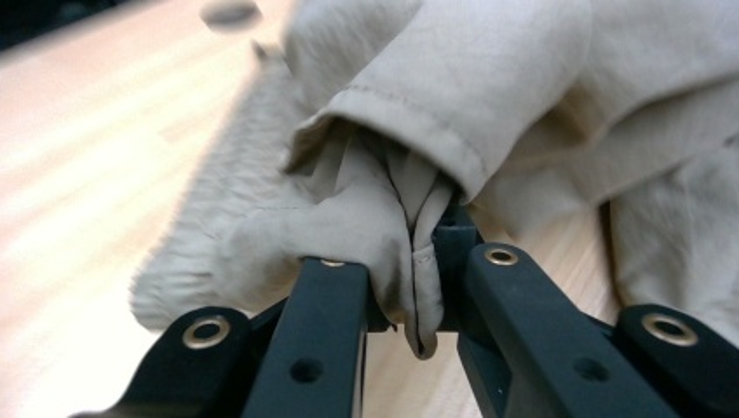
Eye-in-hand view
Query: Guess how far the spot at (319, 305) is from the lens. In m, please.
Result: 0.063
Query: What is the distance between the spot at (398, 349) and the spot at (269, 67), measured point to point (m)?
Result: 0.216
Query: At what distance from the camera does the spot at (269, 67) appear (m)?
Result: 0.272
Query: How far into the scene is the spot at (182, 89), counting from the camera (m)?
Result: 0.264
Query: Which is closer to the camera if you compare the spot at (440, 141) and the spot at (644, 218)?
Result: spot at (440, 141)
